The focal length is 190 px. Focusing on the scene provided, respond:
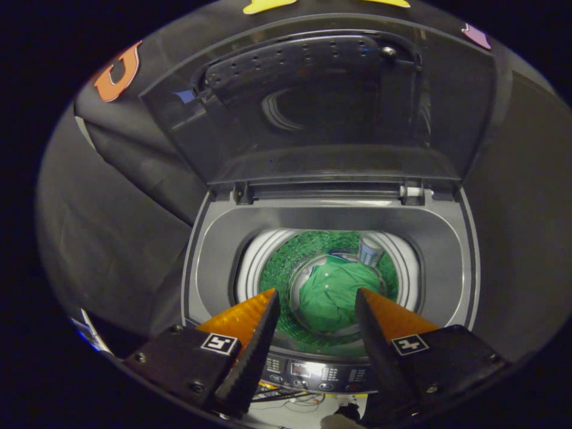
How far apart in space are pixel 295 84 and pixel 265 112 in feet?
0.15

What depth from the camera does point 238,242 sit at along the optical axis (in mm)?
297

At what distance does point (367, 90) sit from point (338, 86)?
0.03 m

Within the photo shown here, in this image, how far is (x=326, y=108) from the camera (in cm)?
15.2

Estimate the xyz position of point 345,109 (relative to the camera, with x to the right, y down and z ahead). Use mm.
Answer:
(51, -114, 148)

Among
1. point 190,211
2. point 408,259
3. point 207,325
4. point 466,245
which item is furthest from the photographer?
point 190,211

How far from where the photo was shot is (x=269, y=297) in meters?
0.14

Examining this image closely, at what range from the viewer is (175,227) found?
93.9 centimetres

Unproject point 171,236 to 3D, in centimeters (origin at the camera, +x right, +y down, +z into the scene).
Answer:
(-65.4, 13.6, 92.9)

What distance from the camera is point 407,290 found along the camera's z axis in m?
0.20

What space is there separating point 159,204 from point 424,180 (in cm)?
100.9

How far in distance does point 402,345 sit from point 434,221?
0.18m

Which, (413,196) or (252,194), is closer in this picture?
(413,196)

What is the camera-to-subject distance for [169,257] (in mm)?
954

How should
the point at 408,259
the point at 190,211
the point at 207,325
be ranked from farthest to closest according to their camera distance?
the point at 190,211 > the point at 408,259 > the point at 207,325

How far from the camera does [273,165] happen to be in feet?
0.74

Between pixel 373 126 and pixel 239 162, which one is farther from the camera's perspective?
pixel 239 162

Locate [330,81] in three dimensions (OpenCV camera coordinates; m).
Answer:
(0.032, -0.136, 0.126)

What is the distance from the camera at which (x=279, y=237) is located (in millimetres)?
294

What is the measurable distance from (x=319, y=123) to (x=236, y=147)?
10.4cm

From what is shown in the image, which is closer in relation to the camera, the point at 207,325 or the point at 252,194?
the point at 207,325

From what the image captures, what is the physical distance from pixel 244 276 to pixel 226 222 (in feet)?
0.33

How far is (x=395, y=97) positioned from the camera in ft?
0.39
